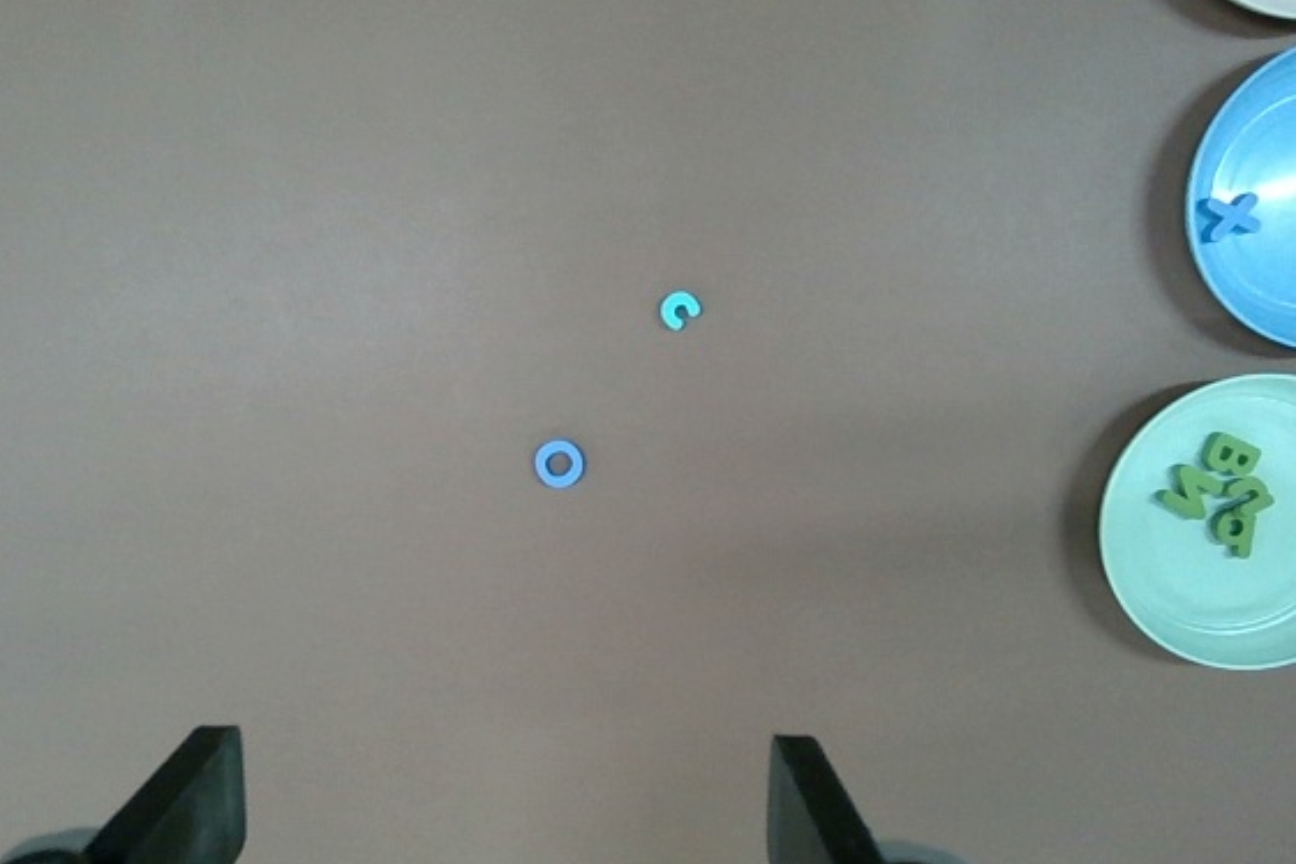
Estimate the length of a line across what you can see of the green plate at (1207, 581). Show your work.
Real span ≈ 18.3 cm
Edge pixels: (1197, 391), (1197, 661)
Span in pixels = 661 − 391 = 270 px
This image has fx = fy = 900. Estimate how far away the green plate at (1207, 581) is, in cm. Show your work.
Distance from the camera = focal length × real span ÷ span in pixels = 900 × 18.3 ÷ 270 = 61.0 cm
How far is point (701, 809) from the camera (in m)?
0.65
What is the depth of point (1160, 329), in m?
0.60
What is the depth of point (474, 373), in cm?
62.0
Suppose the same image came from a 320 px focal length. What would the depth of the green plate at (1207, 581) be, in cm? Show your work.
Distance from the camera = focal length × real span ÷ span in pixels = 320 × 18.3 ÷ 270 = 21.7 cm
